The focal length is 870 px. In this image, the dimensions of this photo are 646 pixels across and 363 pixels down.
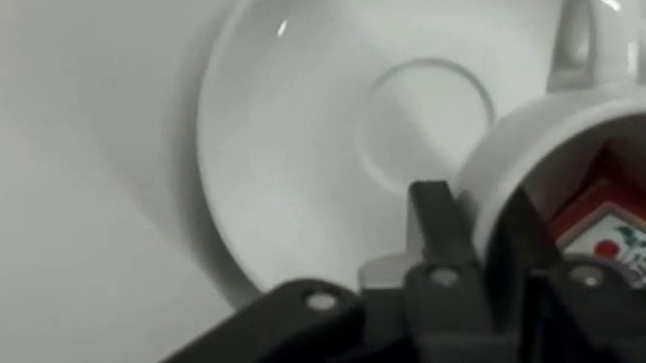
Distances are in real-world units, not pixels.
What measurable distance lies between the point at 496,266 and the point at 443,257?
2.0cm

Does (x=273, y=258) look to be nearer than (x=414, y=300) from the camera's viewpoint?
No

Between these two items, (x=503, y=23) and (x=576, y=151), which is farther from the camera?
(x=503, y=23)

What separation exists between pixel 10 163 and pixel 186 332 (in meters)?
0.067

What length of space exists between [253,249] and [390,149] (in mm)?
45

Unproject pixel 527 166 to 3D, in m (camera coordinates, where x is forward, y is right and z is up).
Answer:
(0.157, 0.037, 0.003)

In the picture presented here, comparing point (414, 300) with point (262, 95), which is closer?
point (414, 300)

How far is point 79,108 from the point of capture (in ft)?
0.751

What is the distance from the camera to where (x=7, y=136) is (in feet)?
0.753

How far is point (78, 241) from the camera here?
0.780 ft

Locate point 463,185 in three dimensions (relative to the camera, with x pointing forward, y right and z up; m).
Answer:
(0.175, 0.028, -0.001)

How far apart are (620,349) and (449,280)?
0.029 metres

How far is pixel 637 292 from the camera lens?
0.415 feet

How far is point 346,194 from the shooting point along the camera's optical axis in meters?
0.235

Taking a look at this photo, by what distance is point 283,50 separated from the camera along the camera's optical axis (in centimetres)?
22.2

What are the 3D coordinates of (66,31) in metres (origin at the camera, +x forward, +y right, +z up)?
(0.224, -0.067, 0.039)

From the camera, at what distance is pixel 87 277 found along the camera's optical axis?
24.0 centimetres

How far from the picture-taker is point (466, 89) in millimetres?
233

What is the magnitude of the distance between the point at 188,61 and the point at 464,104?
7.4 centimetres

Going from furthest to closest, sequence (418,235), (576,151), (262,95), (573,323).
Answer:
(262,95) → (576,151) → (418,235) → (573,323)

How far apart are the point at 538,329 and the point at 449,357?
3.7 cm

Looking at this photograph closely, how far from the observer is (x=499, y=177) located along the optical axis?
15.8cm

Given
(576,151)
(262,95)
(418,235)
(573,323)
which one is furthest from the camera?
(262,95)
